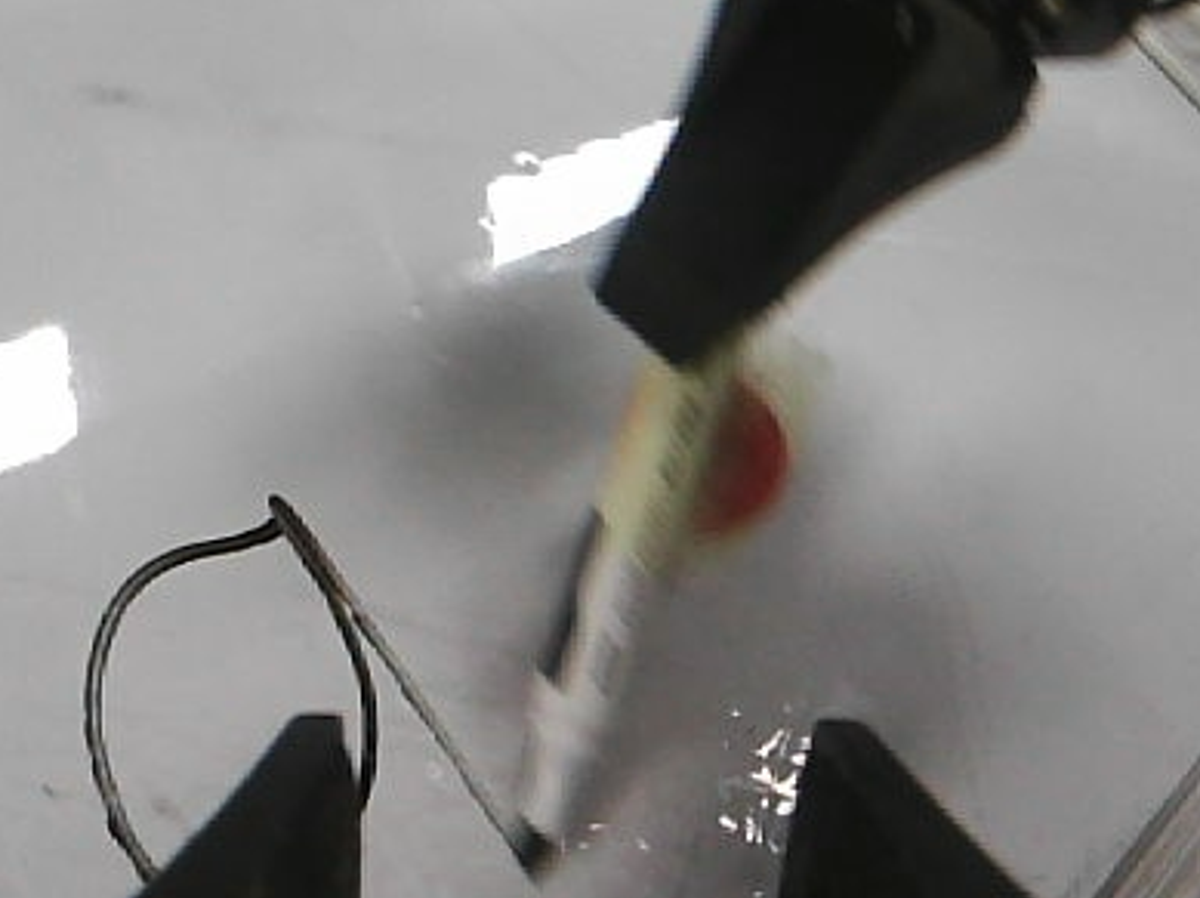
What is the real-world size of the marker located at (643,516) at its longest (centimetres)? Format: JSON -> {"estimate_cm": 8.8}
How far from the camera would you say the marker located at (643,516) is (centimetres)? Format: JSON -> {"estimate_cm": 26.1}
